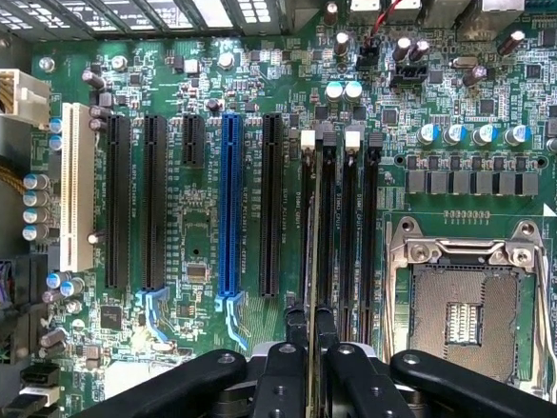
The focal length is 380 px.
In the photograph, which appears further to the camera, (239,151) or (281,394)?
(239,151)

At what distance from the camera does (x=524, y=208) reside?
0.18m

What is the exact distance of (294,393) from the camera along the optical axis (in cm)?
8.2

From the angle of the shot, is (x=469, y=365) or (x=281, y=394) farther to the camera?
(x=469, y=365)

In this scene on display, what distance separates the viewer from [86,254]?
19.4cm

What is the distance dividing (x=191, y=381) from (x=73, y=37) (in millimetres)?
196

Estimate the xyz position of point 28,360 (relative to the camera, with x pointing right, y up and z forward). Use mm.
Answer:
(-139, -84, 205)

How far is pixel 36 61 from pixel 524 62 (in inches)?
9.93

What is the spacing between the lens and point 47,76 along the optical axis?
0.20 meters

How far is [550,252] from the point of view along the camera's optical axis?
0.18 meters

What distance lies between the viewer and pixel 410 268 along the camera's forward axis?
0.601 ft

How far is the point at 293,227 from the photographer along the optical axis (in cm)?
19.0

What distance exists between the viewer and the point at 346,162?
18.2cm

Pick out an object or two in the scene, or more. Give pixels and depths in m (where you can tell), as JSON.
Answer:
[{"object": "ram", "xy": [308, 297]}, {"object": "white latch", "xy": [308, 139], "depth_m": 0.172}, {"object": "empty processor socket", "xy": [468, 307], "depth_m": 0.180}]

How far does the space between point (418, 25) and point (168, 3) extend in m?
0.12

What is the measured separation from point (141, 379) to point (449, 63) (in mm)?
223

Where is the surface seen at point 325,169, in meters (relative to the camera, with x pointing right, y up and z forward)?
(0.023, 0.019, 0.184)
